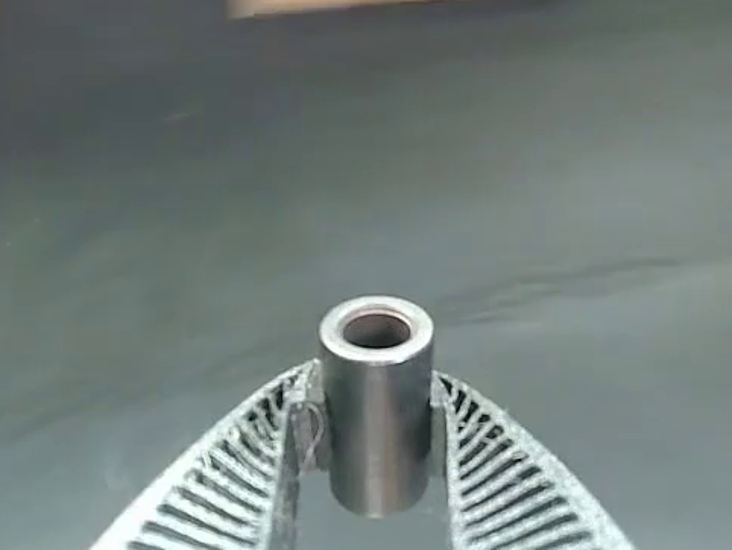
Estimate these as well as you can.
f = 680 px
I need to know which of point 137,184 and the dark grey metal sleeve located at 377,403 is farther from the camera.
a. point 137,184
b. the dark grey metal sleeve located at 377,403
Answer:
a. point 137,184
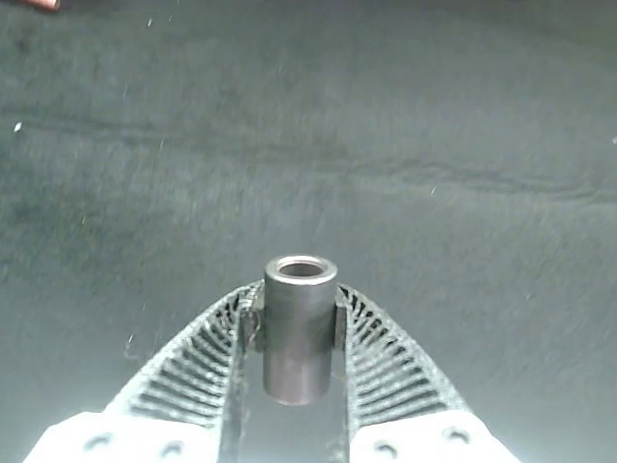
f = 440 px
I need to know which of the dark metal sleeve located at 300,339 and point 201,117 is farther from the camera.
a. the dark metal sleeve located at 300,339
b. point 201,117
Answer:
b. point 201,117
